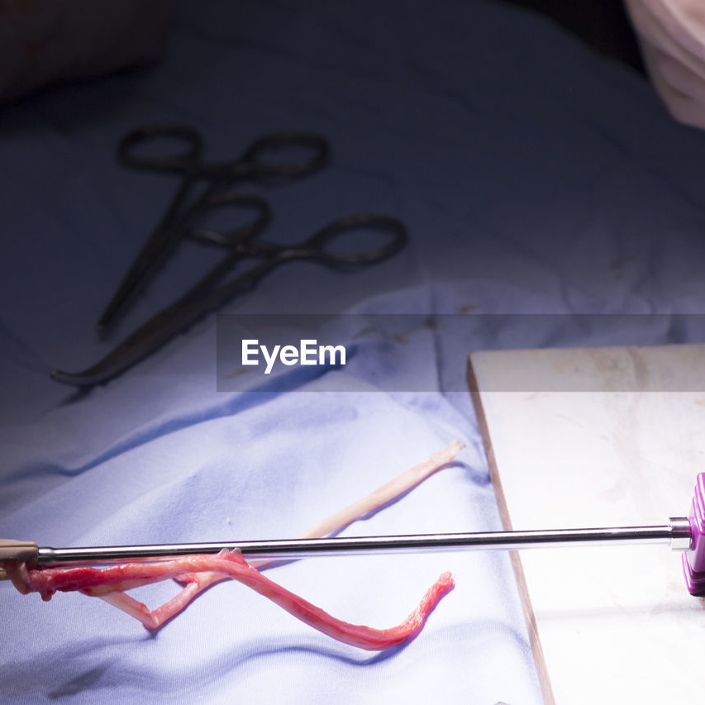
- What's the distance to the surgical scissors at (245, 279) from the camera position? A rough figure will do.
- Looks like 536 mm.
- camera to the metal instrument shaft distance pls
A rough figure will do.
- Close to 419 mm.
- What's the straight distance from the surgical scissors at (245, 279) over to the metal instrument shaft at (381, 543)? A rough figure will do.
- I'd say 150 mm.
- Find the distance between the pink bloody tissue specimen at (242, 574) and the camera. A rough figure will do.
- Around 414 mm.
- How far is the spot at pixel (625, 582) from me, looking through this camera? A rough figure will do.
- About 436 mm from the camera.
- Tell me how far it is between the spot at pixel (193, 309) and the pink bloody tissue specimen at (242, 574). A rough figure will do.
- Approximately 137 mm.
